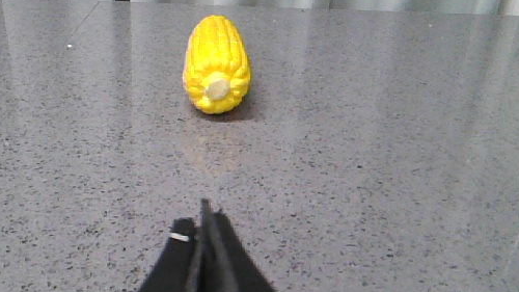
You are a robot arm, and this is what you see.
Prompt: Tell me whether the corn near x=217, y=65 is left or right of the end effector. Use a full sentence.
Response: Horizontally, the corn near x=217, y=65 is offset from the gripper to the right.

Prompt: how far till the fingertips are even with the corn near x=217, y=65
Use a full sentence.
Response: Depth-wise, along the approach, the corn near x=217, y=65 lies in front of the fingers by 0.245 meters.

